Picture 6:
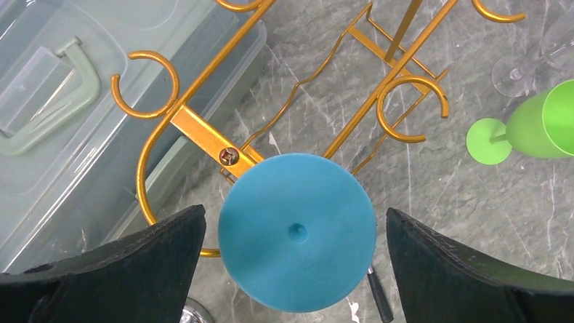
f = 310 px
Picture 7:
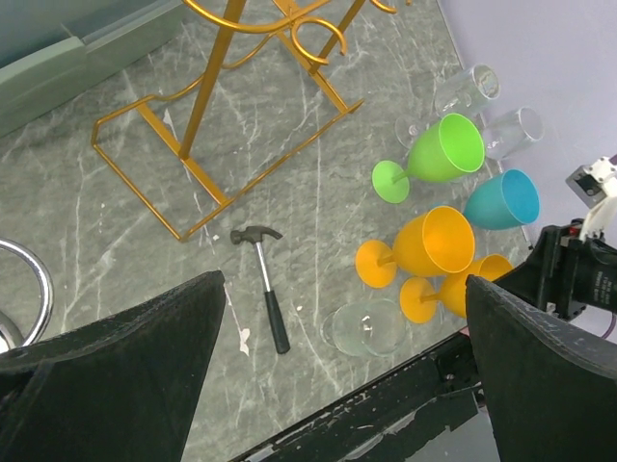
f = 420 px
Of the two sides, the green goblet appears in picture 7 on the right.
